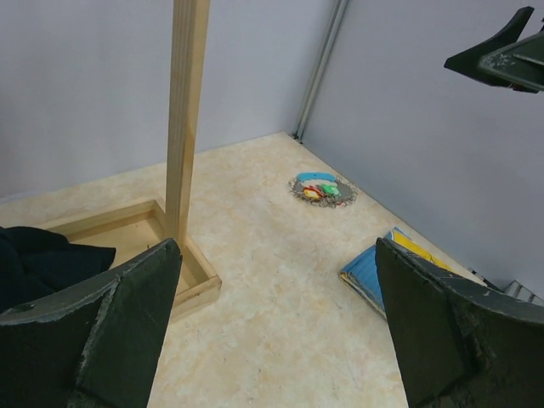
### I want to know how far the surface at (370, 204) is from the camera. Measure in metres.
Measured from the camera, the surface at (370, 204) is 0.884 m away.

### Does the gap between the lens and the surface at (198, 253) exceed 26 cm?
yes

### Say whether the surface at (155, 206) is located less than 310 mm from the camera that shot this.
no

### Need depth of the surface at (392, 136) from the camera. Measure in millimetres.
The surface at (392, 136) sits 885 mm from the camera.

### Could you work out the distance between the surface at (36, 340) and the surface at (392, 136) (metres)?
Measured in 3D, the distance from the surface at (36, 340) to the surface at (392, 136) is 0.920 m.

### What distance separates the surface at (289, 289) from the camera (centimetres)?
The depth of the surface at (289, 289) is 61.4 cm.

